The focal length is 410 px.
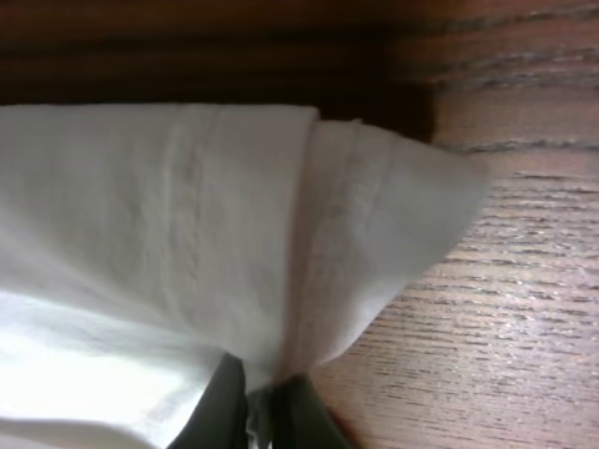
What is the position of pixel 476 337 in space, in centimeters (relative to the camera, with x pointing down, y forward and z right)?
(2.3, 8.5, 3.5)

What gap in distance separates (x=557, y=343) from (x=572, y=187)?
0.108 ft

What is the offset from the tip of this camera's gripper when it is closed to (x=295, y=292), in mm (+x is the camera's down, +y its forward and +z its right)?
(-21, -15, 9)

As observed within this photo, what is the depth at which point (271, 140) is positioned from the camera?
6.8cm

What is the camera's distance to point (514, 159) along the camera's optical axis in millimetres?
68

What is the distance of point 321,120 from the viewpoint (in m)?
0.068

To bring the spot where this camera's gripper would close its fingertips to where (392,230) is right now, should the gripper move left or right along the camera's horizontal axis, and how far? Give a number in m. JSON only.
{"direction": "right", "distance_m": 0.026}

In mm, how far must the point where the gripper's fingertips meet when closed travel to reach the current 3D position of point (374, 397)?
28

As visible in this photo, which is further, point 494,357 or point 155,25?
point 494,357

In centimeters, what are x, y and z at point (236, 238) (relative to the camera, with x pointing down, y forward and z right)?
(0.3, 7.6, -1.2)

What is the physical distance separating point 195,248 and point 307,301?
25 mm

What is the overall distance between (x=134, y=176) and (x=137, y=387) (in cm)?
6.3

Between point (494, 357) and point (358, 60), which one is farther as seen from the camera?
point (494, 357)

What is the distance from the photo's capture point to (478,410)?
9.5 centimetres

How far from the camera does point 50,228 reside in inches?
3.09

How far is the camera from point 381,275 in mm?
78

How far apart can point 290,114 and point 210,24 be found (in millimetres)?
20

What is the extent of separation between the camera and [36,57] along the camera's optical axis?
0.071 meters

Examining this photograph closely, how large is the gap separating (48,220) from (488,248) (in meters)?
0.085

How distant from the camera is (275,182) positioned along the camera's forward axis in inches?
2.78

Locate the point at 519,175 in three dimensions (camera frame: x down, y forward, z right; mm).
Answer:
(-8, 69, 35)

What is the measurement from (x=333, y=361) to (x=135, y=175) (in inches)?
2.37

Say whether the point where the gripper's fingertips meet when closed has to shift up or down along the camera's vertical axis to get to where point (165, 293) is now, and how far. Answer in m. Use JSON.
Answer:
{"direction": "up", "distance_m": 0.020}

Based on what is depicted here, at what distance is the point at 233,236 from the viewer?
76 mm
